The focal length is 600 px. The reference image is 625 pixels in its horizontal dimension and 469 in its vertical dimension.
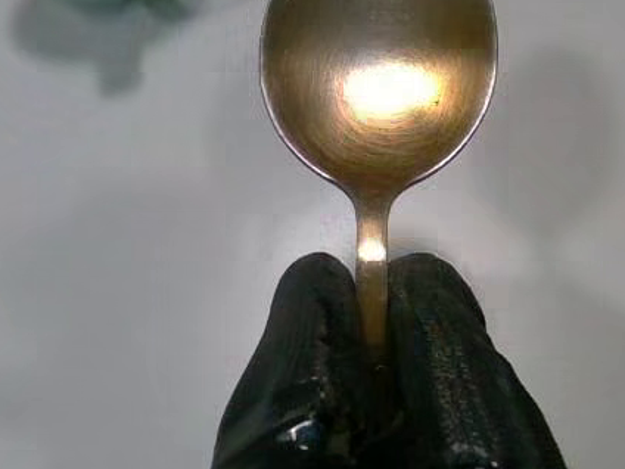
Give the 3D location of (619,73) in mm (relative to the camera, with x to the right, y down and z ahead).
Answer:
(100, -53, 192)

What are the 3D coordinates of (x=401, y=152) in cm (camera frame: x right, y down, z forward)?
(1.6, -1.5, 11.0)

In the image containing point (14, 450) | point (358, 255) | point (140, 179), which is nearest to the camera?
point (358, 255)

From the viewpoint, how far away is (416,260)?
10.3 cm

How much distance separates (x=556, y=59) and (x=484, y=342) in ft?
0.507

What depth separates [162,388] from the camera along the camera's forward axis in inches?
5.83

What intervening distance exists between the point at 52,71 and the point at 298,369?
198 mm

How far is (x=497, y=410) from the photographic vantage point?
0.064 m

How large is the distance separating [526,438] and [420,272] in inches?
1.51

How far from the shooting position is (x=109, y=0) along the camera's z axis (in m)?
0.225

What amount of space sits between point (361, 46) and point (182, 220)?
88 millimetres

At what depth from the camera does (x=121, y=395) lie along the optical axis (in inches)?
5.83

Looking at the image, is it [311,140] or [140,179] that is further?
[140,179]

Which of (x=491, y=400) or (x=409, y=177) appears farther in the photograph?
(x=409, y=177)

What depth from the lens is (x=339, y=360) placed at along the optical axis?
7.0cm

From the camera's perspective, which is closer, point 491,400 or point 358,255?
point 491,400

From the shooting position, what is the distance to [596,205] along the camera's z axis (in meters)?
0.164

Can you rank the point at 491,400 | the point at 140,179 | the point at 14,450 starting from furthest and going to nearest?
the point at 140,179, the point at 14,450, the point at 491,400

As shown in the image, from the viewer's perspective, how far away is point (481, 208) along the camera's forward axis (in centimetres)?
16.8

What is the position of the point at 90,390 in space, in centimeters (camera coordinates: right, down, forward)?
(-5.5, 3.9, 15.0)

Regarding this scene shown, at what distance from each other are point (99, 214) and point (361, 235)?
104mm

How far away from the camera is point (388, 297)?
9.8cm
